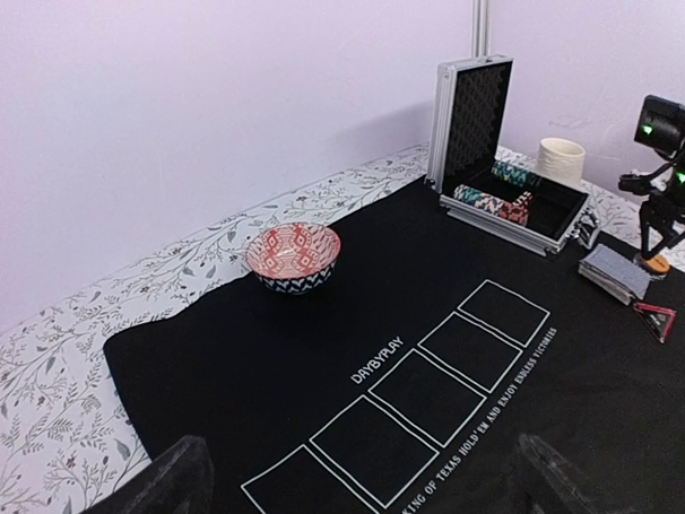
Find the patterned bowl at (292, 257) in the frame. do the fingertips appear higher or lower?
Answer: The fingertips are lower in the frame.
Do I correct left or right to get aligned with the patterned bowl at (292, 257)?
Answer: Left for the patterned bowl.
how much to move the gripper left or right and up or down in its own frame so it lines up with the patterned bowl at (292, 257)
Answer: You'd move 9.1 cm to the left and 12.3 cm down.
